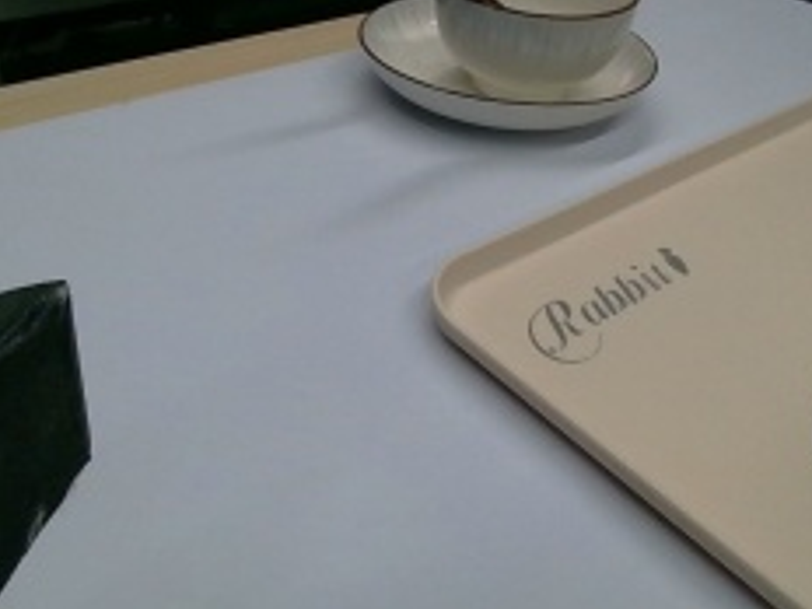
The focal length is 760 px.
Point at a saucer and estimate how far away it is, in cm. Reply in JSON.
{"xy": [400, 43], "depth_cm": 49.9}
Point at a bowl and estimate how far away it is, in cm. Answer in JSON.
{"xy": [537, 47], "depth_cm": 39.5}
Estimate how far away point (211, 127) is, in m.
0.414
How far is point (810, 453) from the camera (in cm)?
26.2
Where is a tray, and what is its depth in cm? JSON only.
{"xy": [649, 309], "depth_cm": 31.6}
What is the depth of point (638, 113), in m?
0.470
